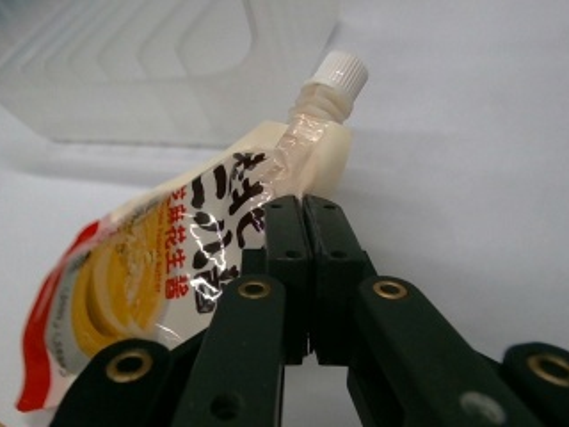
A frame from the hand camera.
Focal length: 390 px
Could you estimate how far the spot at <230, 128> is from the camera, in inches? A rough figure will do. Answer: Around 8 in
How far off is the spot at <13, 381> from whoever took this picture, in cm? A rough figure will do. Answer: Around 17 cm
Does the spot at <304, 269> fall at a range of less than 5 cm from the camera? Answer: No
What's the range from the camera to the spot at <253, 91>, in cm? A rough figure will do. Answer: Around 17 cm
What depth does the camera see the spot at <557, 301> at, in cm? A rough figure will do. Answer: Around 12 cm
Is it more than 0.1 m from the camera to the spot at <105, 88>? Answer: Yes
